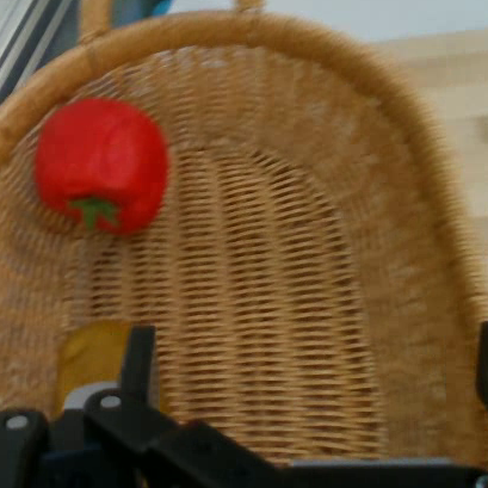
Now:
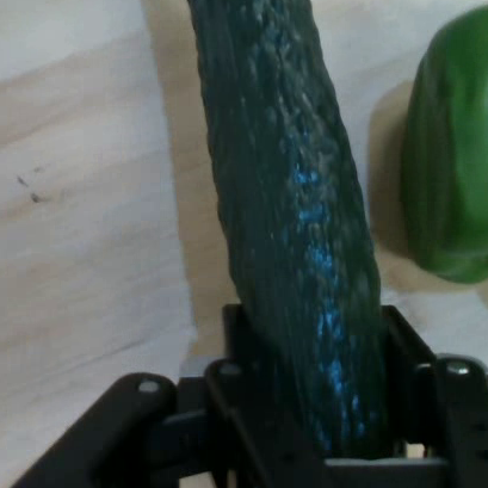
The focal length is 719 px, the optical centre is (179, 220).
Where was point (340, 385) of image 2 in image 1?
out of view
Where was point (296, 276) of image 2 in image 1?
out of view
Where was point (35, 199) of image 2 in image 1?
out of view
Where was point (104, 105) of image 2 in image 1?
out of view
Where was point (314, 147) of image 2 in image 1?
out of view
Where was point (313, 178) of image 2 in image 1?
out of view
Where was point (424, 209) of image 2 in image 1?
out of view
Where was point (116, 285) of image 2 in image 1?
out of view
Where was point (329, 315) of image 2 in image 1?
out of view
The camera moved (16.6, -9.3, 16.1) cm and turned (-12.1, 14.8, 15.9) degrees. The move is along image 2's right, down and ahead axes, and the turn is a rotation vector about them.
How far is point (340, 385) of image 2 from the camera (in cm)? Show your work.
Same point in image 1: out of view, so can't triangulate
Estimated depth ≈ 14.7 cm
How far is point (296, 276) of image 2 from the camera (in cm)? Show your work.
Same point in image 1: out of view, so can't triangulate
Estimated depth ≈ 15.3 cm
